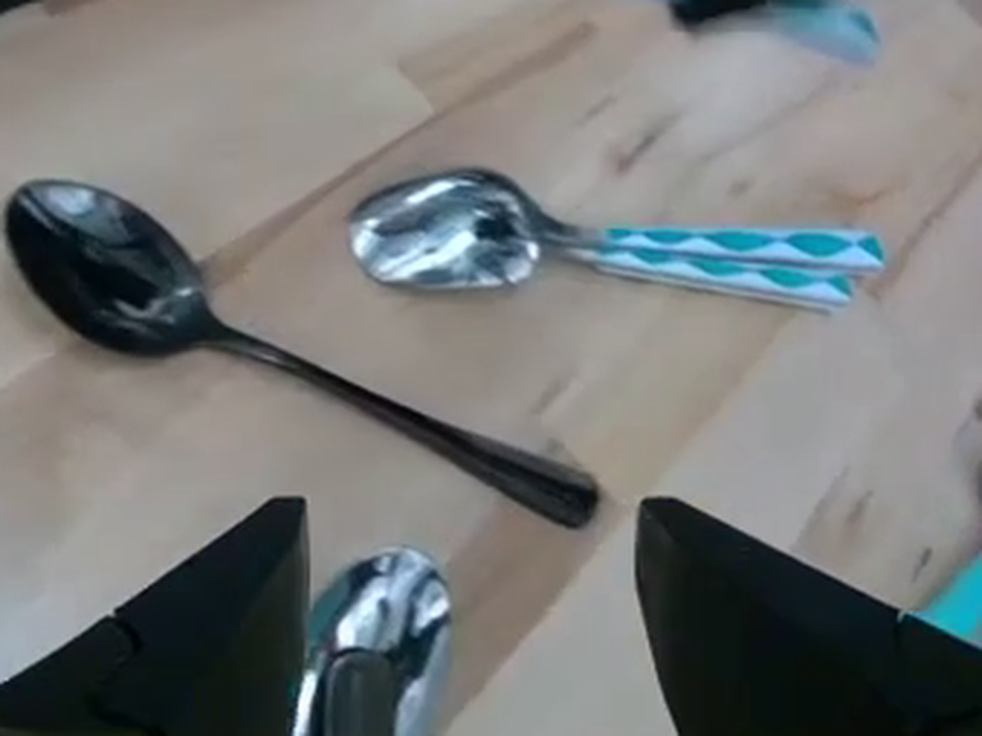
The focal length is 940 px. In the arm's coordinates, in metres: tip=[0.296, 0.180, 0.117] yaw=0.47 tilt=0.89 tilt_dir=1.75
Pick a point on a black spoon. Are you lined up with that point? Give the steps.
Black spoon: at (134, 285)
Going straight down, the gripper lands at: (256, 703)
Gap right in the image: about -0.040 m
Gap up in the image: about 0.091 m
Image right, in the arm's axes = (cos(yaw), sin(yaw)) = (cos(0.47), sin(0.47)) = (0.892, 0.453)
Image up, in the arm's axes = (-sin(yaw), cos(yaw)) = (-0.453, 0.892)
Move = gap right * image right + gap up * image up = -0.040 * (0.892, 0.453) + 0.091 * (-0.453, 0.892) = (-0.077, 0.063) m
Target = tip + move = (0.296, 0.180) + (-0.077, 0.063) = (0.219, 0.243) m
Length of the move = sqrt((-0.077)^2 + 0.063^2) = 0.099 m
Lined up (within 0.02 m)? 0.099 >= 0.02, so no
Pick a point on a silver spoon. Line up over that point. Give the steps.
Silver spoon: at (378, 630)
Going straight down, the gripper lands at: (256, 703)
Gap right in the image: about 0.022 m
Gap up in the image: about 0.015 m
Image right, in the arm's axes = (cos(yaw), sin(yaw)) = (cos(0.47), sin(0.47)) = (0.892, 0.453)
Image up, in the arm's axes = (-sin(yaw), cos(yaw)) = (-0.453, 0.892)
Move = gap right * image right + gap up * image up = 0.022 * (0.892, 0.453) + 0.015 * (-0.453, 0.892) = (0.013, 0.023) m
Target = tip + move = (0.296, 0.180) + (0.013, 0.023) = (0.309, 0.203) m
Length of the move = sqrt(0.013^2 + 0.023^2) = 0.026 m
Lined up to begin with (within 0.02 m)? 0.026 >= 0.02, so no
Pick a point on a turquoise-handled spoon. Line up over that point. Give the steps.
Turquoise-handled spoon: at (615, 250)
Going straight down, the gripper lands at: (256, 703)
Gap right in the image: about 0.105 m
Gap up in the image: about 0.142 m
Image right, in the arm's axes = (cos(yaw), sin(yaw)) = (cos(0.47), sin(0.47)) = (0.892, 0.453)
Image up, in the arm's axes = (-sin(yaw), cos(yaw)) = (-0.453, 0.892)
Move = gap right * image right + gap up * image up = 0.105 * (0.892, 0.453) + 0.142 * (-0.453, 0.892) = (0.029, 0.174) m
Target = tip + move = (0.296, 0.180) + (0.029, 0.174) = (0.325, 0.354) m
Length of the move = sqrt(0.029^2 + 0.174^2) = 0.176 m
Lined up to begin with (within 0.02 m)? 0.176 >= 0.02, so no
